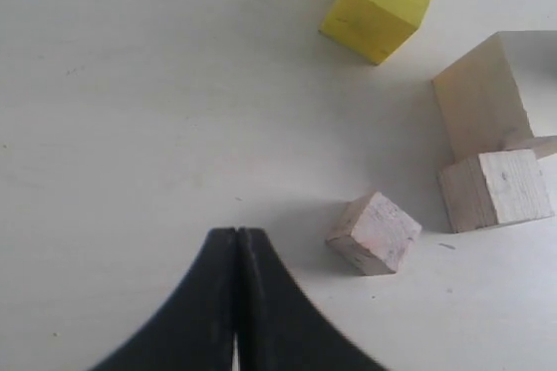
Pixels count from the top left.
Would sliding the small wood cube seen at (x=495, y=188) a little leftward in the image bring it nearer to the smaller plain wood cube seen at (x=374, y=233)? Yes
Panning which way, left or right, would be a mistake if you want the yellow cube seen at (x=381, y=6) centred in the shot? Left
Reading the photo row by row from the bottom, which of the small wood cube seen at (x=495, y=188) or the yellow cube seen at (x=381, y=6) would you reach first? The small wood cube
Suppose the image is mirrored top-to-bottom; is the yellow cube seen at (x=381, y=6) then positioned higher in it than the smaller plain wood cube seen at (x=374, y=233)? No
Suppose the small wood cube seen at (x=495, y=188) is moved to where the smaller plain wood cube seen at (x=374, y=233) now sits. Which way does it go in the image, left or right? Left
